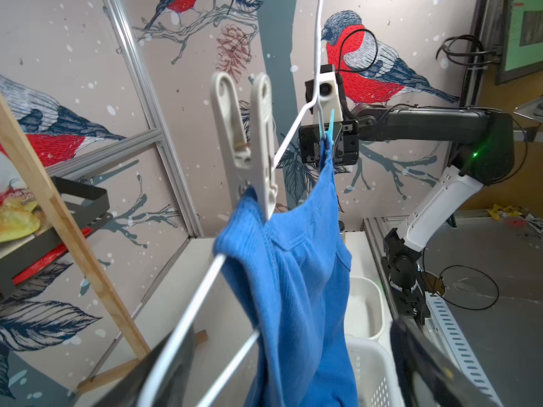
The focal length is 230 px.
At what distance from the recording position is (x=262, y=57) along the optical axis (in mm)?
701

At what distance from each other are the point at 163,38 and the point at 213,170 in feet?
1.36

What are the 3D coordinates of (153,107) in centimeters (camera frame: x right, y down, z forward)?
(-39.8, -30.8, 81.1)

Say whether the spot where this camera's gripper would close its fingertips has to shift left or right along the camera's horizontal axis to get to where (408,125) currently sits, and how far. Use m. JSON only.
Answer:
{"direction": "right", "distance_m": 0.254}

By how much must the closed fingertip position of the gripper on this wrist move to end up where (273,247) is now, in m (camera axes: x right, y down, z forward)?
(-0.006, -0.027, 0.027)

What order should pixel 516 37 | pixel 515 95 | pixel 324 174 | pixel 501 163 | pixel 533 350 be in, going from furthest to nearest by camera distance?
pixel 515 95 → pixel 516 37 → pixel 533 350 → pixel 501 163 → pixel 324 174

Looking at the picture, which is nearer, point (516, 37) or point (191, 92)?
point (516, 37)

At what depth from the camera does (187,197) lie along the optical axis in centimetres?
97.9

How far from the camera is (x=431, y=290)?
0.58 m

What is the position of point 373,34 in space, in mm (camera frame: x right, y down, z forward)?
(294, -455, 624)

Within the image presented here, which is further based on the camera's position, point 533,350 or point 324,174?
point 533,350

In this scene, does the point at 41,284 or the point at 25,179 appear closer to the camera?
the point at 25,179

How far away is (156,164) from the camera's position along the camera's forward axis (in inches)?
35.03

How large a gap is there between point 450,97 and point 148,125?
3.285 feet

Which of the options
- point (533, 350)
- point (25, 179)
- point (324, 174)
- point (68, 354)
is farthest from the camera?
point (68, 354)

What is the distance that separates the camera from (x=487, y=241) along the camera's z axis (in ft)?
2.23

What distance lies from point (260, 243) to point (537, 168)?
112.8 cm

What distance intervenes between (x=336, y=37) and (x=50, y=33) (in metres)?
0.70

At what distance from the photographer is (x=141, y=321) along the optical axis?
0.69m

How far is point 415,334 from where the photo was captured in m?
0.08

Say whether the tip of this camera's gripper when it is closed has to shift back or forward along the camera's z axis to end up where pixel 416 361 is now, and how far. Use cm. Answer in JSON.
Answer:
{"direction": "back", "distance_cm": 2.6}

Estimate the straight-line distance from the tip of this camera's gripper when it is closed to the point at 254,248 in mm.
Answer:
34

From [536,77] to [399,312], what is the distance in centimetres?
76.6

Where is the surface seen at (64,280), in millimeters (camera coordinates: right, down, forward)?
(-496, 173, 598)

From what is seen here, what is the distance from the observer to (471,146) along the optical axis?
0.41m

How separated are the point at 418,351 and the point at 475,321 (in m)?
0.63

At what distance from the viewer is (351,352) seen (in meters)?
0.42
